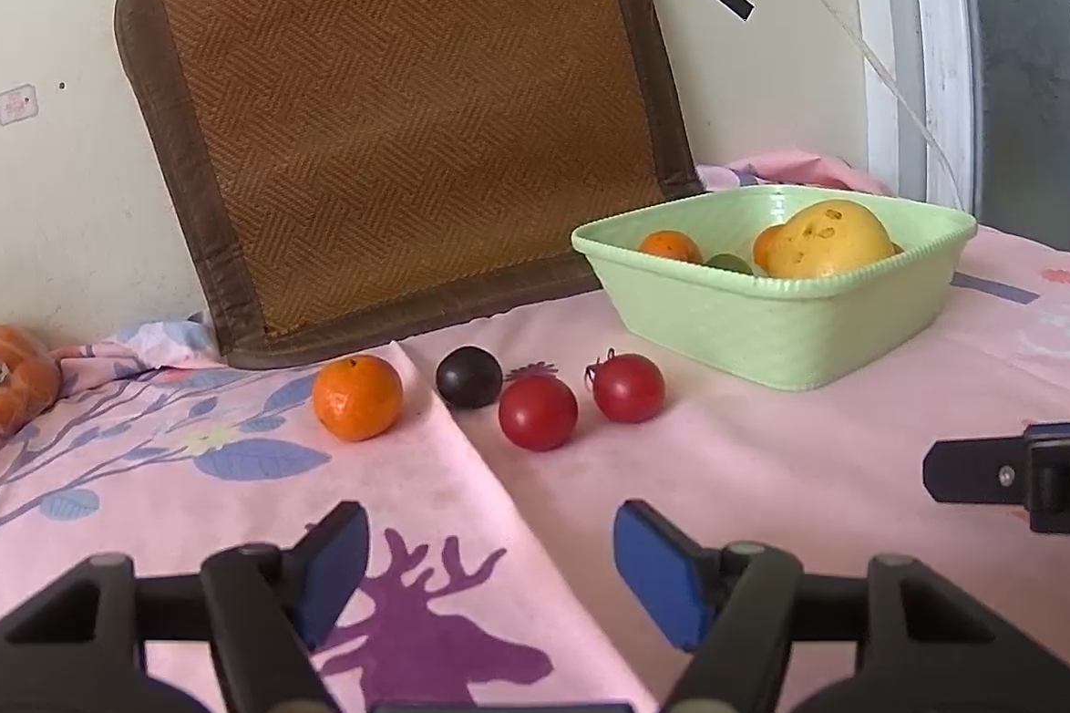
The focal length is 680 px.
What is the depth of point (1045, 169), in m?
0.438
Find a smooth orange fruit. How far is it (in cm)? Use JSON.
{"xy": [359, 390], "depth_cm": 28.1}
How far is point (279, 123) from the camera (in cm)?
44.2
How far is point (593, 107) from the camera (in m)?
0.494
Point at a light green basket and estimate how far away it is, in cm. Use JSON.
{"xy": [780, 333], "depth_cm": 25.3}
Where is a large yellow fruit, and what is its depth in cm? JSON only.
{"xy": [830, 238], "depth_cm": 27.9}
